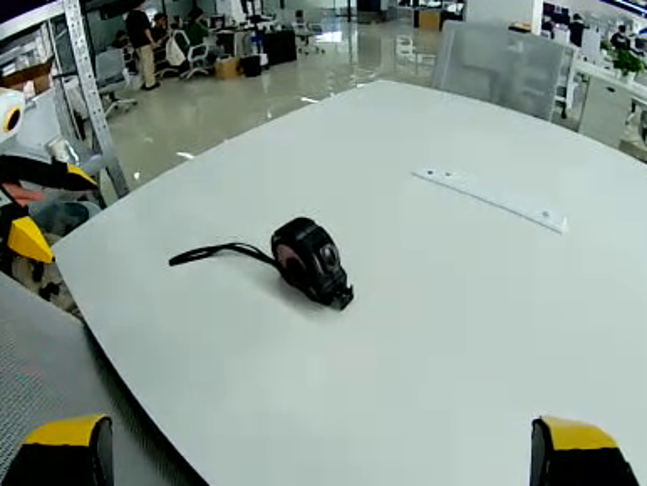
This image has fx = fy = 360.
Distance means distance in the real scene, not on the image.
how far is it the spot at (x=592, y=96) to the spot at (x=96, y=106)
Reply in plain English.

The actual distance between the spot at (x=592, y=96) and the spot at (x=96, y=106) is close to 317.5 cm.

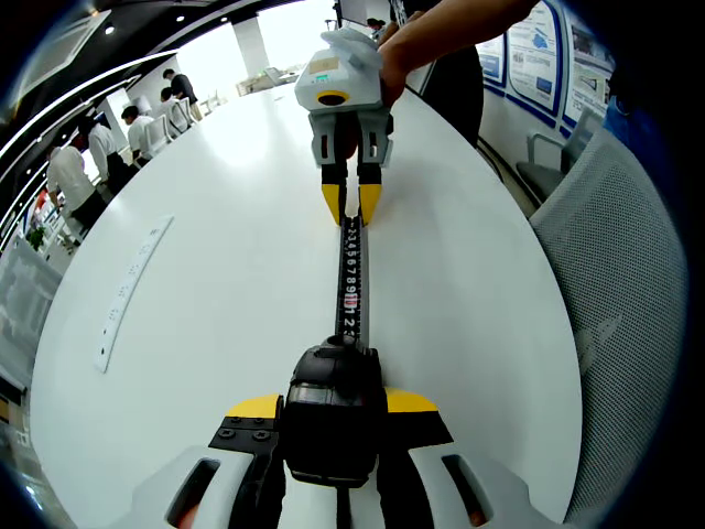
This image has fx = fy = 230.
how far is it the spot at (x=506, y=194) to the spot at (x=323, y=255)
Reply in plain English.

The actual distance between the spot at (x=506, y=194) and the spot at (x=323, y=255) is close to 27.6 cm.

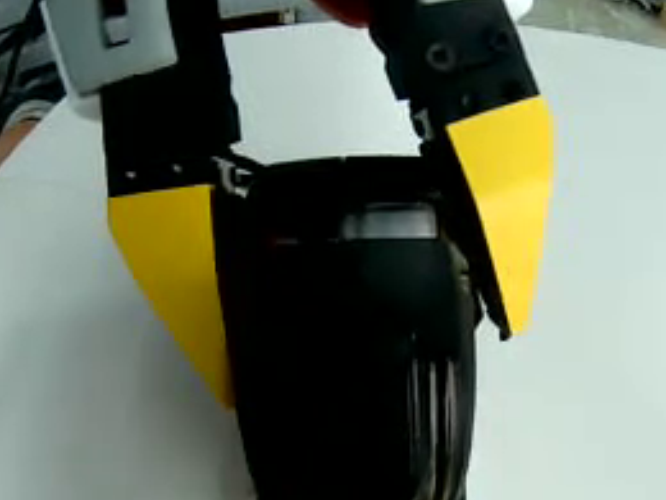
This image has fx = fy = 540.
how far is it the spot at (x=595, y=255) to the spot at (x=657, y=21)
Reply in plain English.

The actual distance between the spot at (x=595, y=255) and the spot at (x=657, y=21) is close to 463.8 cm.

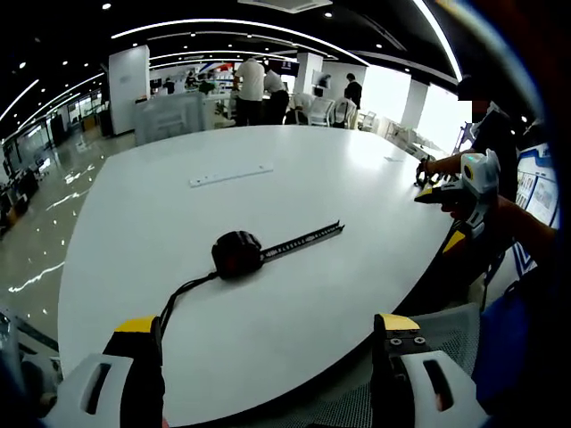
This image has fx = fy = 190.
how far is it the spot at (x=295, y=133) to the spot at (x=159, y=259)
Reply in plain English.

The actual distance between the spot at (x=295, y=133) and the spot at (x=159, y=259) is close to 93.6 cm.

